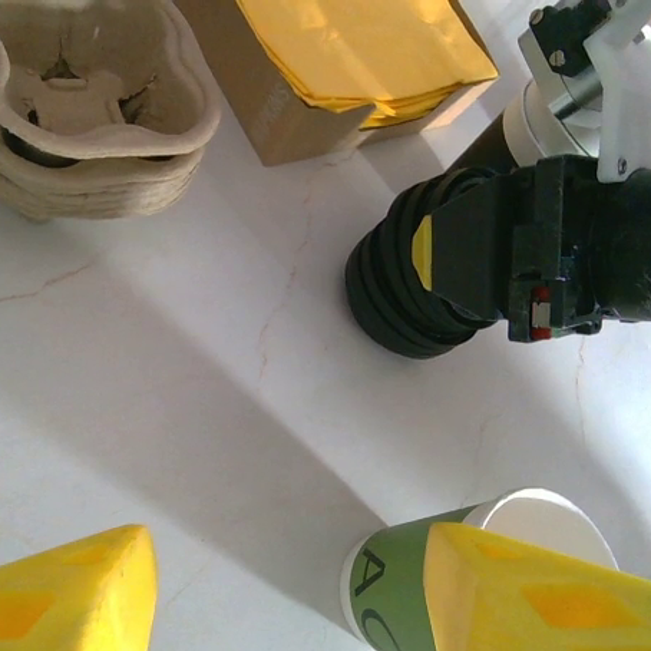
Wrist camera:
1. To aim straight at the green-sided paper cup, how far up or down in the gripper's own frame should the gripper travel?
[1] up by 0.144 meters [2] down by 0.144 meters
2
2. Horizontal alignment with the green-sided paper cup requires moving which way, left or right?
[1] right [2] left
1
3. How far ahead of the fingertips, along the approach axis, is the green-sided paper cup?
[1] 0.060 meters [2] 0.032 meters [3] 0.113 meters
3
